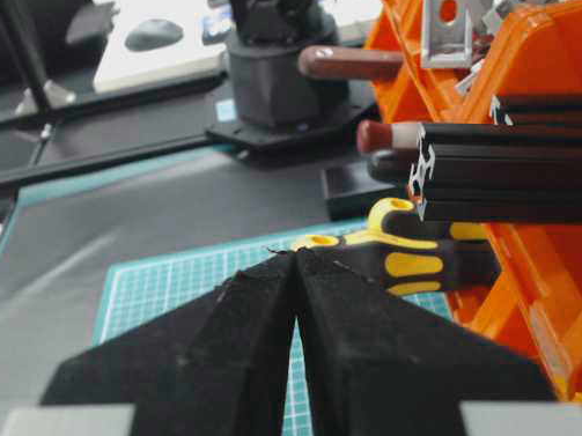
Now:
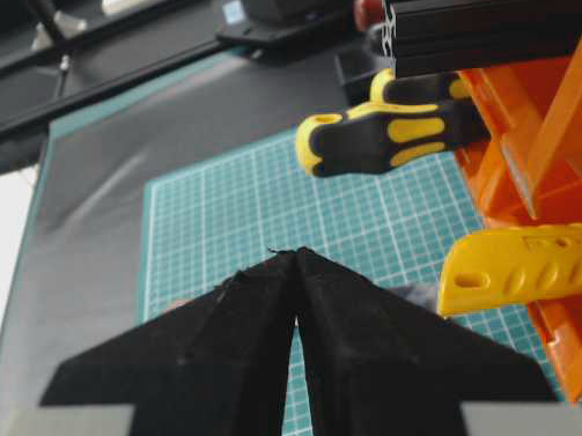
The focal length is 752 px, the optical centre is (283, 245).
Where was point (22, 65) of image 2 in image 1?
[2, 126]
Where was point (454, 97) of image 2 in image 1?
[454, 238]
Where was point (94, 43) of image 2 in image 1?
[80, 117]
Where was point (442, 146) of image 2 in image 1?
[437, 286]
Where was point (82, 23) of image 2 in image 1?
[71, 96]
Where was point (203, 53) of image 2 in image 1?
[188, 145]
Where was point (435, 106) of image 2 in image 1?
[435, 245]
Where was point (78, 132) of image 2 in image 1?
[47, 203]
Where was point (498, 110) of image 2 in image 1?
[527, 272]
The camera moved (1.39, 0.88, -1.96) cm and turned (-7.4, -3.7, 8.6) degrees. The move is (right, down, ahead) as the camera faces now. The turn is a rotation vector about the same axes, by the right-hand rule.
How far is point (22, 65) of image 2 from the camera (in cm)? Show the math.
In image 1: (2, 126)
Lens distortion: small
Without the rotation = (2, 126) rotated by (7.4, 3.7, -8.6) degrees = (28, 69)
Shift in x = 28 - 22 = 6 px, too small to triangulate
Depth: about 94.0 cm
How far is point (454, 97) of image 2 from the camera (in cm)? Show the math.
In image 1: (454, 238)
Lens distortion: small
Without the rotation = (454, 238) rotated by (7.4, 3.7, -8.6) degrees = (498, 109)
Shift in x = 498 - 454 = 44 px
Pixels from centre = 498 - 283 = 215 px
Depth = (focal length * move right - pixels from centre * move ahead) / shift = (752 * 1.39 - 215 * (-1.96)) / 44 = (1045.28 - (-421.4)) / 44 = 1466.68 / 44 = 33.3 cm
